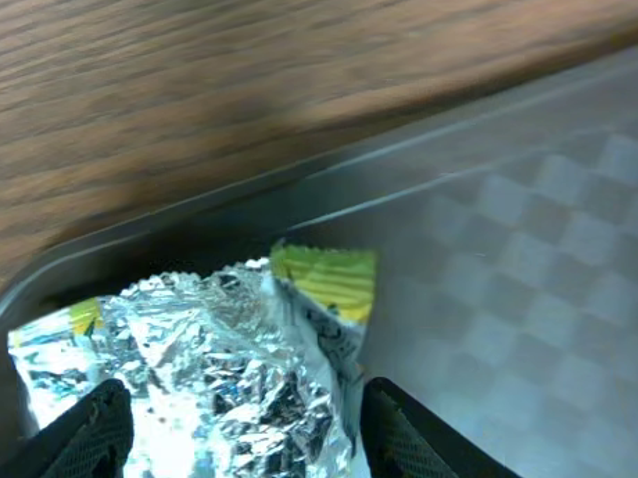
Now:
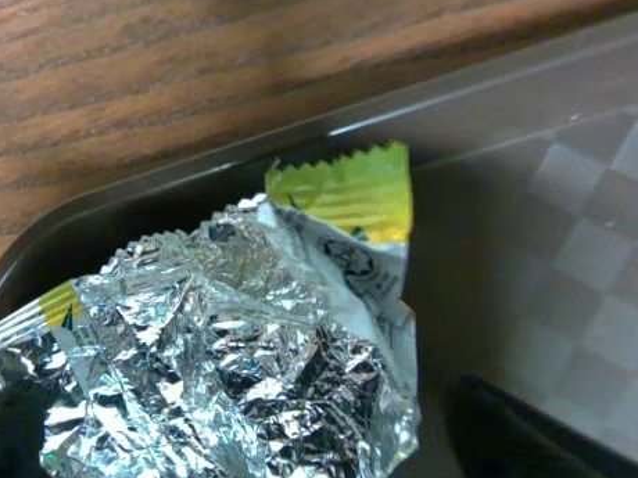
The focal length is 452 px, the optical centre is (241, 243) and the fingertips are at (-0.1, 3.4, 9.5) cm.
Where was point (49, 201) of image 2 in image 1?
[34, 247]
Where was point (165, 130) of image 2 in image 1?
[132, 187]
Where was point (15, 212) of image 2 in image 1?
[3, 258]
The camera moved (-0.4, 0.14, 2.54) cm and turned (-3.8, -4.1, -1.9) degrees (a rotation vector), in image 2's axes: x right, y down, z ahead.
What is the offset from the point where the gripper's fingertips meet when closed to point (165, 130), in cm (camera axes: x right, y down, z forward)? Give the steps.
Match in image 1: (132, 187)
Lens distortion: small
Without the rotation = (132, 187) rotated by (3.8, 4.1, 1.9) degrees = (167, 154)
Parallax in y = 154 - 130 = 24 px
Pixels from centre = 154 - 243 = -89 px
Depth = (focal length * move down - pixels from centre * move ahead) / parallax = (452 * 0.14 - (-89) * 2.54) / 24 = (63.28 - (-226.06)) / 24 = 289.34 / 24 = 12.1 cm
Right of the camera = (x - centre x) * depth / focal length = (165 - 241) * 12.1 / 452 = -2.0 cm
Down from the camera = (y - centre y) * depth / focal length = (130 - 243) * 12.1 / 452 = -3.0 cm
From the fingertips = (right, down, depth) - fingertips = (-2.0, -3.0, 12.1) - (-0.1, 3.4, 9.5) = (-1.9, -6.4, 2.6) cm
Would closing now pinch that exact spot? no
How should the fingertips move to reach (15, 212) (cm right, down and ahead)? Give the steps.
Match in image 1: (3, 258)
Lens distortion: small
Without the rotation = (3, 258) rotated by (3.8, 4.1, 1.9) degrees = (43, 221)
Parallax in x = 43 - 15 = 28 px
Pixels from centre = 43 - 241 = -198 px
Depth = (focal length * move right - pixels from centre * move ahead) / parallax = (452 * (-0.4) - (-198) * 2.54) / 28 = (-180.8 - (-502.92)) / 28 = 322.12 / 28 = 11.5 cm
Right of the camera = (x - centre x) * depth / focal length = (15 - 241) * 11.5 / 452 = -5.8 cm
Down from the camera = (y - centre y) * depth / focal length = (212 - 243) * 11.5 / 452 = -0.8 cm
From the fingertips = (right, down, depth) - fingertips = (-5.8, -0.8, 11.5) - (-0.1, 3.4, 9.5) = (-5.7, -4.2, 2.0) cm
Would closing now pinch that exact spot? no
